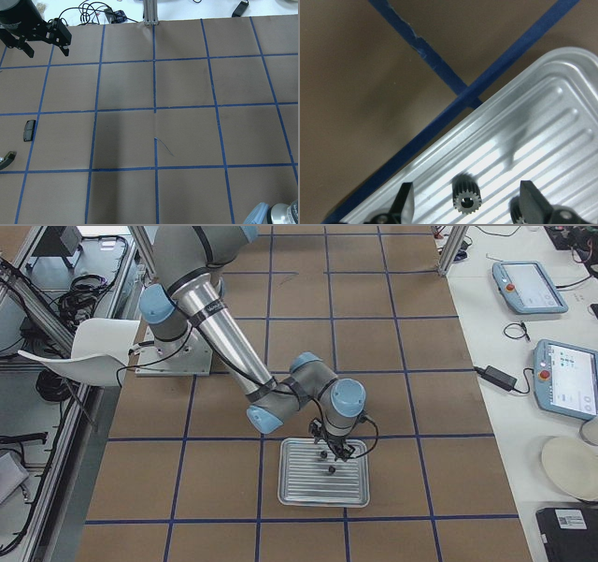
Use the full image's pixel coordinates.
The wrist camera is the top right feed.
**Question:** How far should you strafe to line up with the ribbed metal tray at (542, 117)? No need to be exact.
**Answer:** right 54 millimetres

**Question:** What move in the plane at right angles to the fingers makes the tool tip face the bearing gear at (466, 198) head-on? No need to be exact.
**Answer:** right 0 millimetres / down 6 millimetres

**Question:** For alignment with the ribbed metal tray at (542, 117), how much vertical motion in the tool frame does the gripper need? No need to be exact.
**Answer:** up 55 millimetres

